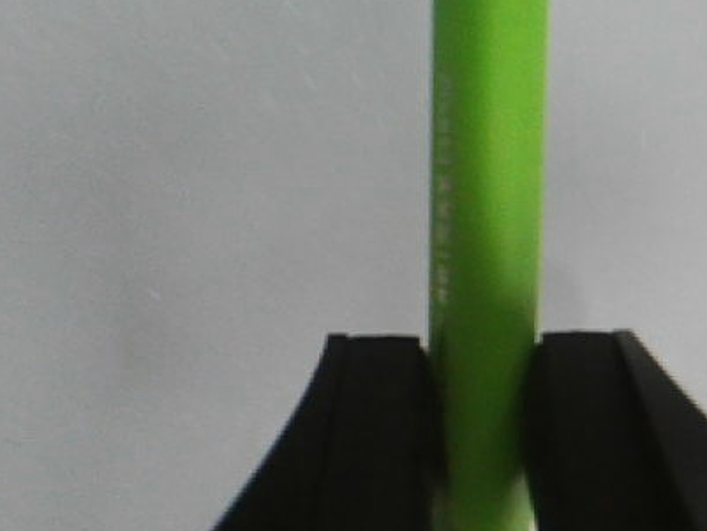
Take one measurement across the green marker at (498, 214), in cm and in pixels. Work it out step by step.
Real size ≈ 1.3 cm
Edge pixels: (430, 214), (540, 215)
Apparent size = √((540 - 430)² + (215 - 214)²) = 110 px
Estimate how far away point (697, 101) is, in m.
0.188
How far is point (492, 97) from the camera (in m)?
0.096
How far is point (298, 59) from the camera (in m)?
0.180
